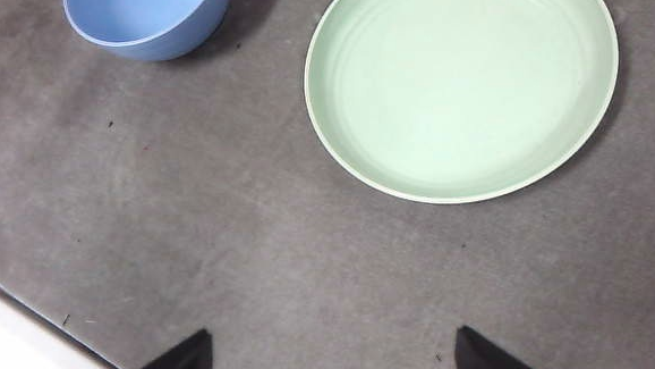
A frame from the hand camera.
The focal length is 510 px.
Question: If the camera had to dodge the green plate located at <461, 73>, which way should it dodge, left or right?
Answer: left

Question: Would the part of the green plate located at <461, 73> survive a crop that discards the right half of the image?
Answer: no

